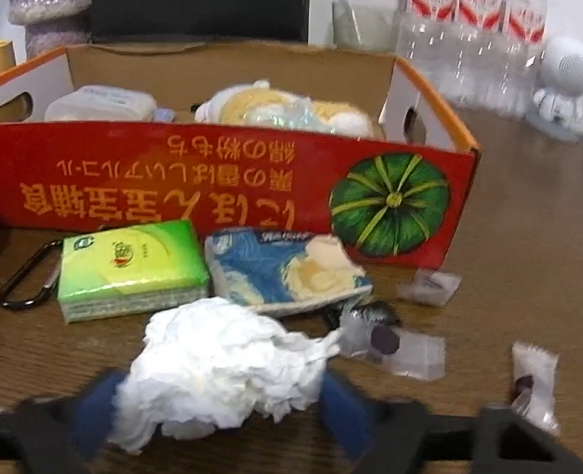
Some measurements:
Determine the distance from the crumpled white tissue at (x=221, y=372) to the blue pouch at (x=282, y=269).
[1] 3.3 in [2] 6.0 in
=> 1
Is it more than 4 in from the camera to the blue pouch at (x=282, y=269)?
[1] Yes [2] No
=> 1
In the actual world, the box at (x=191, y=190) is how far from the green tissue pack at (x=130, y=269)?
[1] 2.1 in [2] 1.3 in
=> 1
